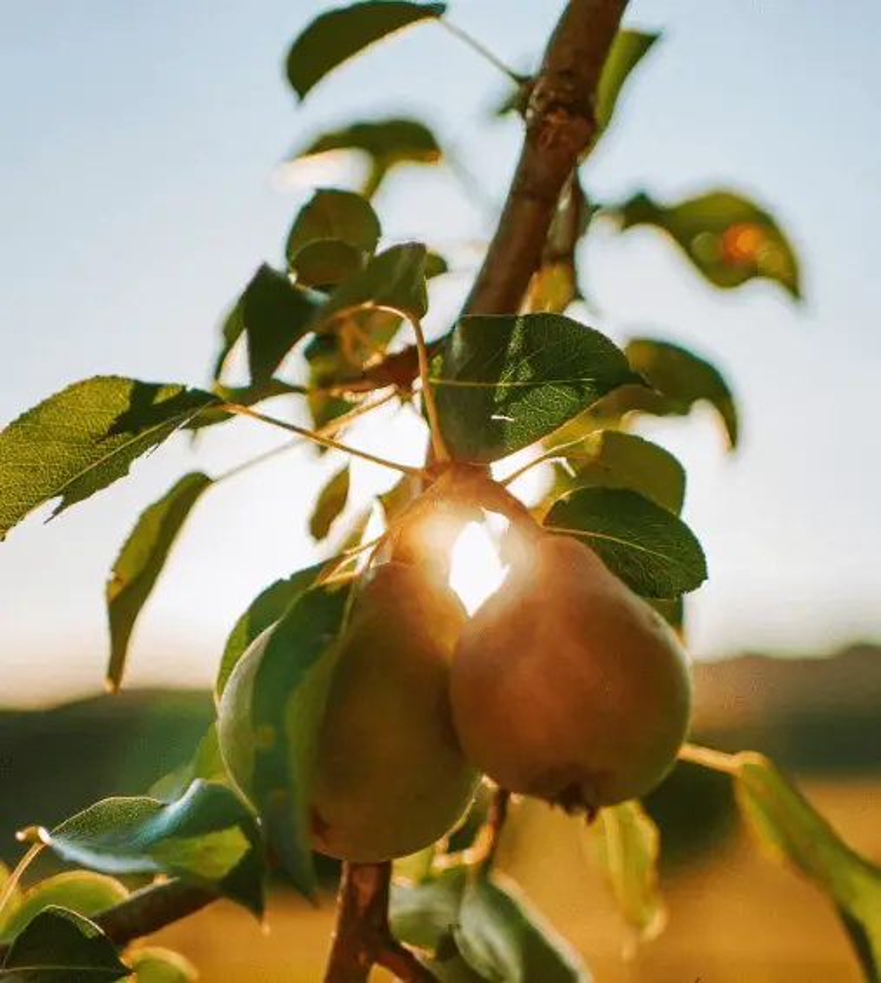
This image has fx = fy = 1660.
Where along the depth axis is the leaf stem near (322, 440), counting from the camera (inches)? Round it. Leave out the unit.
19
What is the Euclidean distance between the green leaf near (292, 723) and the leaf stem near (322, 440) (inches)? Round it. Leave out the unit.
5
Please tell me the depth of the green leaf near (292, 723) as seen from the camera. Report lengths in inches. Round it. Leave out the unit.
15
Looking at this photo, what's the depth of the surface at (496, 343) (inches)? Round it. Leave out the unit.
17
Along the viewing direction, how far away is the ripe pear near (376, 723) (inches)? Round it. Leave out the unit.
16
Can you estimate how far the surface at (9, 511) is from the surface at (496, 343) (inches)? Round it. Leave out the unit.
6
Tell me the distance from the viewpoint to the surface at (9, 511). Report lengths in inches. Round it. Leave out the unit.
18
